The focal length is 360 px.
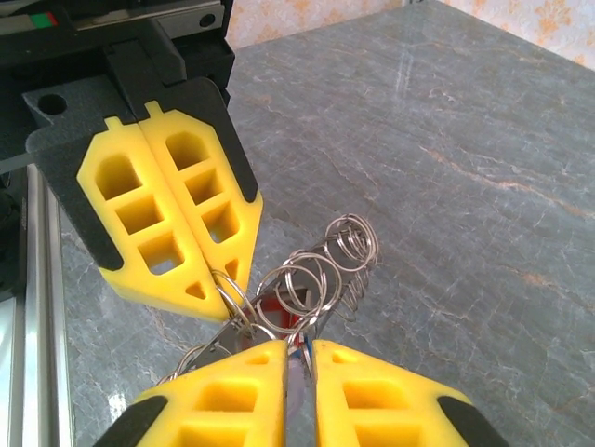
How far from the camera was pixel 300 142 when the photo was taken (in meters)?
0.43

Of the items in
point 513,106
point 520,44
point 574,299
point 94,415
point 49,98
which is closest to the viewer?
point 49,98

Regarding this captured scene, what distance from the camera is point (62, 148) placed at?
9.1 cm

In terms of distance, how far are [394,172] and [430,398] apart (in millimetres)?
346

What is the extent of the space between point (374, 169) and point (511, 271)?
0.544ft

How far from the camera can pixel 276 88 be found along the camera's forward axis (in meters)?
0.52

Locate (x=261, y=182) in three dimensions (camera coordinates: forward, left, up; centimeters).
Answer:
(39.2, 4.3, 4.1)

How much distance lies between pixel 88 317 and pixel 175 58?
26.6 centimetres

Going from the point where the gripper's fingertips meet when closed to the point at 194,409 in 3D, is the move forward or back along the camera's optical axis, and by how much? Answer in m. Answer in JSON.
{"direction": "back", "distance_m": 0.030}

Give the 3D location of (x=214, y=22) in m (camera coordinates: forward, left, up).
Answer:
(0.130, 0.031, 0.071)

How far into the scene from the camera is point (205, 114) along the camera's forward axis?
11.1 centimetres

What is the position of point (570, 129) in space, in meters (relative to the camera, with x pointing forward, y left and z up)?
(0.425, -0.318, 0.107)

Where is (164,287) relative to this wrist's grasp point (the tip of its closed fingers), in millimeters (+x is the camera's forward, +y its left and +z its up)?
(9, 39, 16)

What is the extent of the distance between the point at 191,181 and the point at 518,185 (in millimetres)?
366

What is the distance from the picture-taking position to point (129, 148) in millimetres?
98

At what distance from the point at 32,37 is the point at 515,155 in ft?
1.42

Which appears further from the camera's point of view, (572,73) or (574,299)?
(572,73)

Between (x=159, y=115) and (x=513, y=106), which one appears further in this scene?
(x=513, y=106)

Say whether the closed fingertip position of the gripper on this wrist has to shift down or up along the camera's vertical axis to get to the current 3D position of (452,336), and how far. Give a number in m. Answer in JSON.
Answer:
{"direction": "down", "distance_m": 0.052}

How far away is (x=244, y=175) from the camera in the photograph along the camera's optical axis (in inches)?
4.60

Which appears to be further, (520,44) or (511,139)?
(520,44)

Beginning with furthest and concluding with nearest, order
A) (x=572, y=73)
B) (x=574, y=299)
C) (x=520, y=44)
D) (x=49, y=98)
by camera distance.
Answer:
(x=520, y=44) → (x=572, y=73) → (x=574, y=299) → (x=49, y=98)

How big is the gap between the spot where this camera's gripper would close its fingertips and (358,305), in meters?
0.21

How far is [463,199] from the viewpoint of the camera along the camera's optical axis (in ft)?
1.18

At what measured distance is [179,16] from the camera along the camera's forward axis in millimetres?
119

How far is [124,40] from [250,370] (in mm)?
94

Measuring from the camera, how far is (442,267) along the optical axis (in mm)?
311
